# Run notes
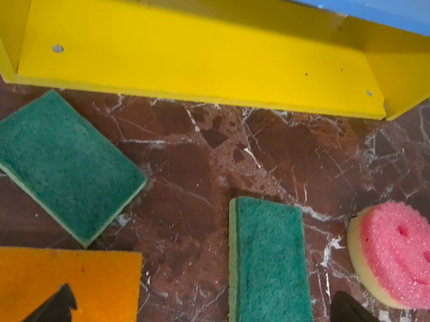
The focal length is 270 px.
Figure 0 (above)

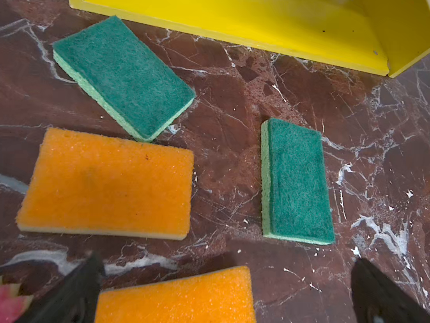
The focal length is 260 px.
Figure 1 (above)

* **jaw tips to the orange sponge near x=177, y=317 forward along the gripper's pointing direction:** 46 millimetres
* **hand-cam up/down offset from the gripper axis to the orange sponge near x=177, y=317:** 106 millimetres down
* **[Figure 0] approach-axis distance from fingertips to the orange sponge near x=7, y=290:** 58 millimetres
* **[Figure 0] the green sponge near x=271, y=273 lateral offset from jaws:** 64 millimetres to the right
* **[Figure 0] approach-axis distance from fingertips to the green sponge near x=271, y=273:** 102 millimetres
